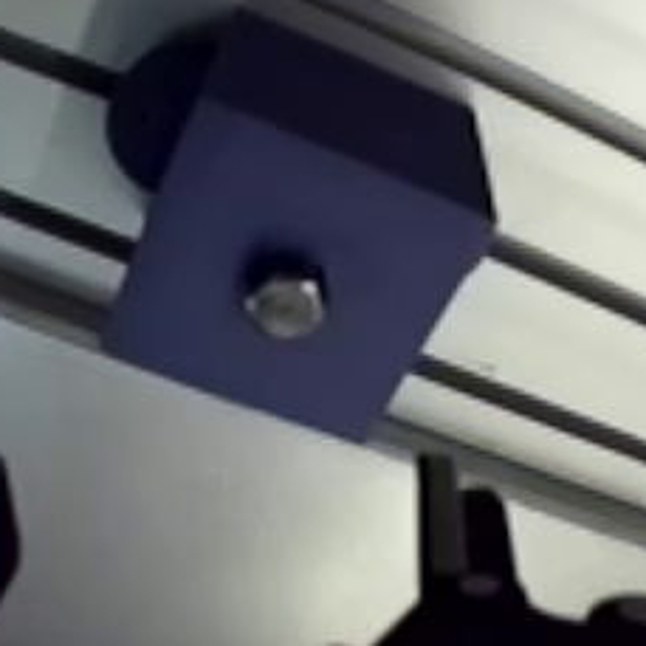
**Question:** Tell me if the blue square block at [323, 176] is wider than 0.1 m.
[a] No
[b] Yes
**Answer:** a

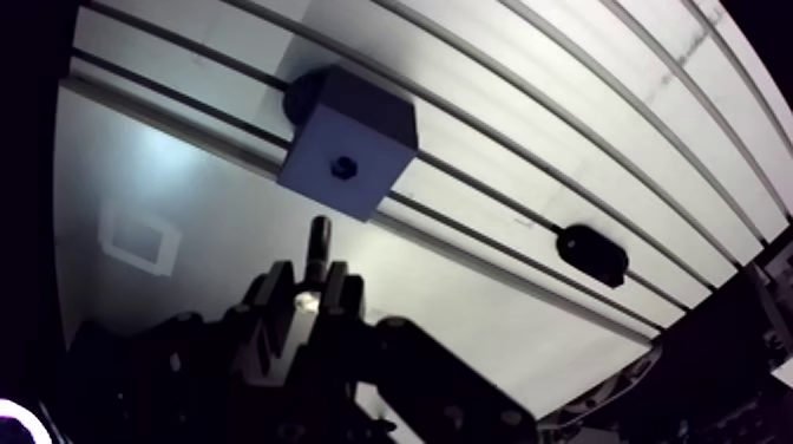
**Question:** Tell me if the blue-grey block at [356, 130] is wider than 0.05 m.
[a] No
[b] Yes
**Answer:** b

